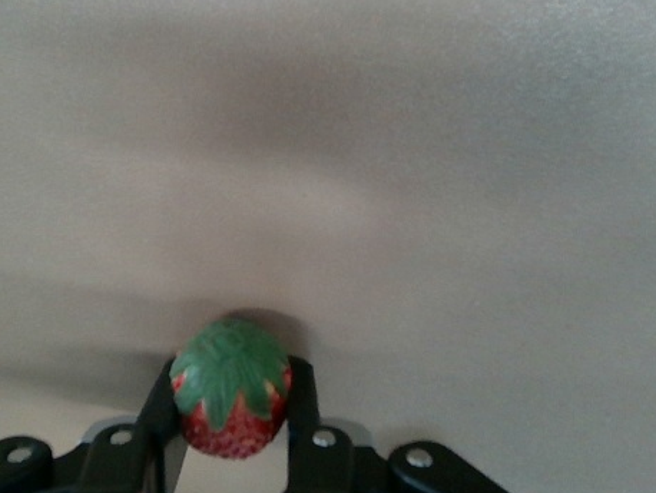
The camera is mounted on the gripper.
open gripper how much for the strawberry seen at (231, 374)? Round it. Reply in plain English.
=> The strawberry seen at (231, 374) measures 0.03m across.
